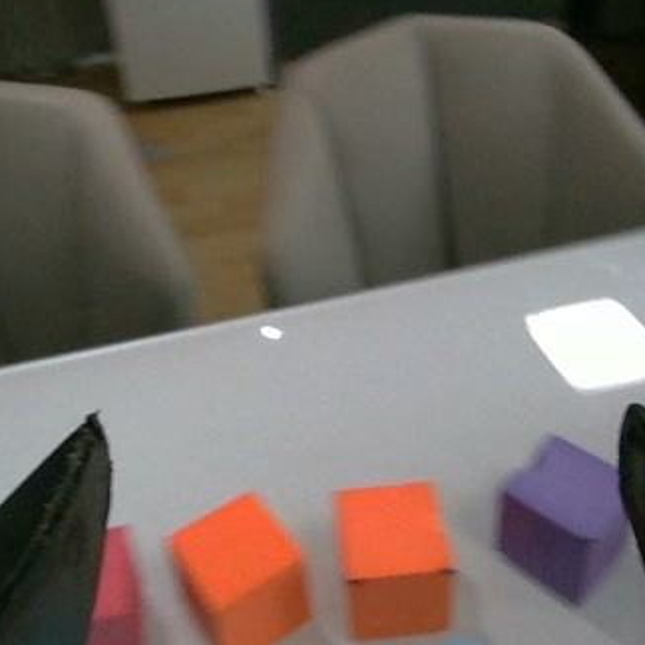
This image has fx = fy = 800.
Input: Trimming a strip off just one side edge, which side, left or right, would you crop to cut out the purple foam cube @ (562, 520) but keep the orange cube @ (239, 562)?
Output: Right
Input: From the viewpoint of someone standing in front of the camera but facing away from the lens, on which side, left or right, does the orange cube @ (239, 562) sit relative to the purple foam cube @ (562, 520)?
Output: Left
